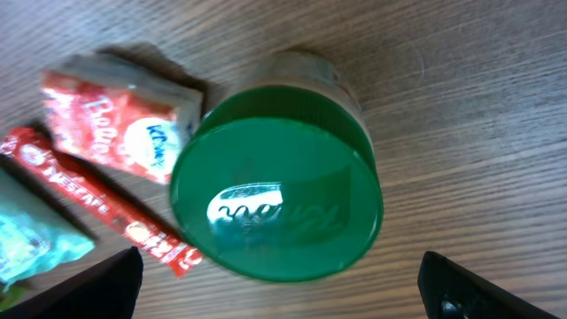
Splitting the image down the middle, would the left piece hold less or more of the pale green packet at pixel (x=42, y=243) than the right piece?
=> More
If the gripper's lateral error is its position minus the pale green packet at pixel (x=42, y=243)'s, with rightward positive in the camera view, is that error positive or negative?
=> Positive
The red Nescafe stick sachet at pixel (x=27, y=146) should sit in the middle of the final image. Trimming is not allowed, only adding canvas: which side, right or left?
=> Left
